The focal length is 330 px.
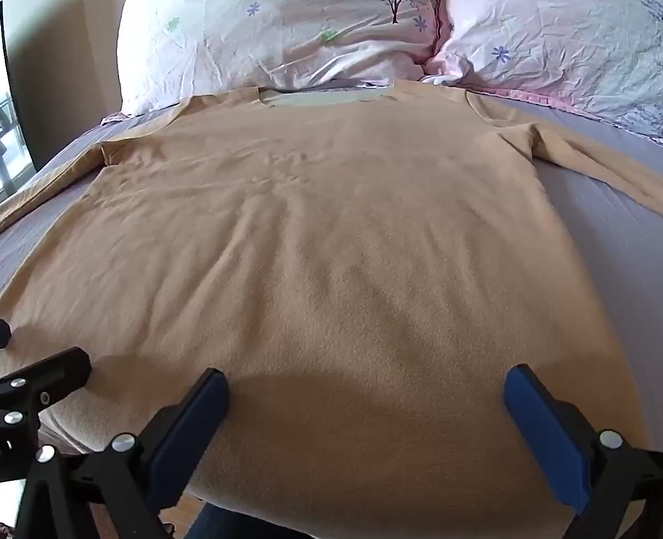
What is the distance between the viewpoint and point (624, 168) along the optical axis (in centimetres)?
21.8

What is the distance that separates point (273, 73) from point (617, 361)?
491 mm

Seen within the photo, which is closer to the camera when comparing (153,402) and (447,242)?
(153,402)

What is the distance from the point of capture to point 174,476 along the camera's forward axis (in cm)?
6.9

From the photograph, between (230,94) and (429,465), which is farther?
(230,94)

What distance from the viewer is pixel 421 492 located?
89mm

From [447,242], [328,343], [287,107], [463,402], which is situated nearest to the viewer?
[463,402]

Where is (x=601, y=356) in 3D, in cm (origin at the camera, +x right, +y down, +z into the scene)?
(12.3, 4.0, 11.0)

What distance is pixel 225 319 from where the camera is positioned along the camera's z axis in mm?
148

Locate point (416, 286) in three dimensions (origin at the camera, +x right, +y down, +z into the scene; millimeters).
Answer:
(40, 8, 153)

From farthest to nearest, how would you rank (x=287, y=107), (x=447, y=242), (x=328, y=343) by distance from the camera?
(x=287, y=107)
(x=447, y=242)
(x=328, y=343)

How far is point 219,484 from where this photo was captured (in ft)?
0.318

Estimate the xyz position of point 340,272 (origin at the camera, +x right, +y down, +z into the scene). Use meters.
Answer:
(0.004, 0.002, 0.163)

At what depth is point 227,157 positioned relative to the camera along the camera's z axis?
267 mm

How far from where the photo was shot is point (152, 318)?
0.493ft

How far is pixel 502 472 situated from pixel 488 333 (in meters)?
0.062

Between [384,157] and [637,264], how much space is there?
21.0 centimetres

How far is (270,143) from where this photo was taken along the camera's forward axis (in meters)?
0.278

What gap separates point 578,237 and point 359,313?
0.165m

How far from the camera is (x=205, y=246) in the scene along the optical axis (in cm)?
18.5

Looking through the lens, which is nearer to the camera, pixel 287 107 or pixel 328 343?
pixel 328 343

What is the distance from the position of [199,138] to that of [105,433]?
29.1 centimetres

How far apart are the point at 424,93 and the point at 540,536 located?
43.3cm
